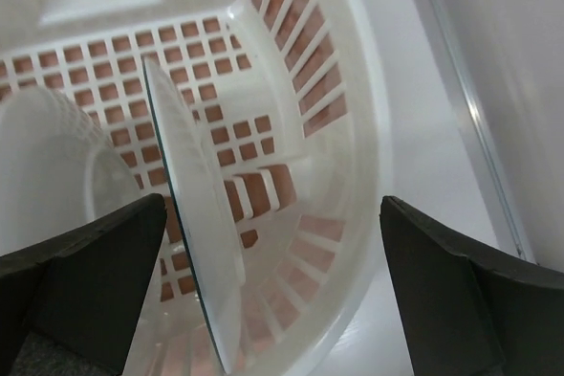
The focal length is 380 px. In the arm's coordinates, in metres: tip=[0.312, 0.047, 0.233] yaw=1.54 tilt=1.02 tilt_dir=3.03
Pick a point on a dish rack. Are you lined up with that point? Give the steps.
Dish rack: at (250, 15)
Spot straight below the gripper: (252, 208)
Error right in the picture ~ -0.004 m
Error up in the picture ~ 0.185 m
Picture right, in the arm's axes = (cos(yaw), sin(yaw)) = (cos(1.54), sin(1.54)) = (0.031, 1.000)
Picture up, in the arm's axes = (-sin(yaw), cos(yaw)) = (-1.000, 0.031)
Move = error right * picture right + error up * picture up = -0.004 * (0.031, 1.000) + 0.185 * (-1.000, 0.031) = (-0.185, 0.002) m
Goal = tip + move = (0.312, 0.047) + (-0.185, 0.002) = (0.127, 0.049) m
Distance to move = sqrt((-0.185)**2 + 0.002**2) = 0.185 m
Lined up (within 0.02 m)? 0.185 >= 0.02, so no
